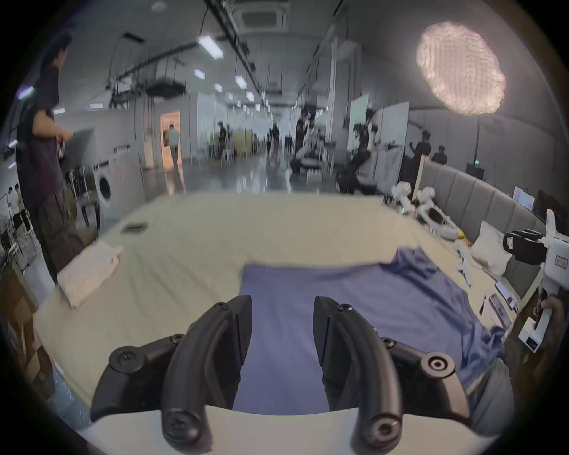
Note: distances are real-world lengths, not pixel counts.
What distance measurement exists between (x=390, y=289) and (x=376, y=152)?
3664 millimetres

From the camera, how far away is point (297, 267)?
1.468 ft

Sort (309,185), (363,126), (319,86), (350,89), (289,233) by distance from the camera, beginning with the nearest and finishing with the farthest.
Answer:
1. (289,233)
2. (363,126)
3. (309,185)
4. (350,89)
5. (319,86)

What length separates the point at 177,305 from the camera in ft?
0.988

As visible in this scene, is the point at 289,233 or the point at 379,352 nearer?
the point at 379,352

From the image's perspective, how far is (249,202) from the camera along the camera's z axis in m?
0.848

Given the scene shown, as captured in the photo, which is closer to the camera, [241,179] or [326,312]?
[326,312]

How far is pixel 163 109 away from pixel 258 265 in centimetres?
785.4

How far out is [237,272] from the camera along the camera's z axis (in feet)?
1.357

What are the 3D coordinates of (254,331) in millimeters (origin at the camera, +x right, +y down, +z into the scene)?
(-59, 197, 279)

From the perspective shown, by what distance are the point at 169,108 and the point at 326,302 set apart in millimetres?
7942

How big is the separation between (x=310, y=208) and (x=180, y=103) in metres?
7.333

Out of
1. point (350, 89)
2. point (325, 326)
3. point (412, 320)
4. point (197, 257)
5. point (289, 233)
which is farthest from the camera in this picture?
point (350, 89)

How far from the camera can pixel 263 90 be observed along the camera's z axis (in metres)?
5.173

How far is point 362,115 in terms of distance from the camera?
297.9 centimetres

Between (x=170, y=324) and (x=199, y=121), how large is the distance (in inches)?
285.70

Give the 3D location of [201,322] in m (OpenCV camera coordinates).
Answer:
(-0.039, 0.045, 0.065)

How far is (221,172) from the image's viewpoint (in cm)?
402.8

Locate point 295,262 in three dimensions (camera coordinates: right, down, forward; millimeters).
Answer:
(28, 97, 462)

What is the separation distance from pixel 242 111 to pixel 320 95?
3.152 metres

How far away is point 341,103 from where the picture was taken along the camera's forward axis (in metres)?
4.501

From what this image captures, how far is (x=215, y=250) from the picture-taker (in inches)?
19.12
